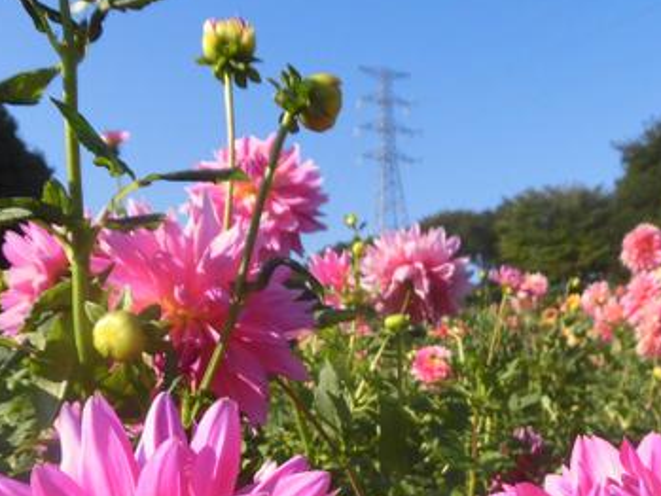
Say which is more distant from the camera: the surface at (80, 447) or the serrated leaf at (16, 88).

serrated leaf at (16, 88)

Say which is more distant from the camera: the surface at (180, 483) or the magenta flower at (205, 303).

magenta flower at (205, 303)

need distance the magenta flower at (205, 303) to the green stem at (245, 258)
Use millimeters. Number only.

51

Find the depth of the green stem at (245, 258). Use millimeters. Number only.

766

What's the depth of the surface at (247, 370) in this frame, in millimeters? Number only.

806

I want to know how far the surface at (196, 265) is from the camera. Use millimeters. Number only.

803

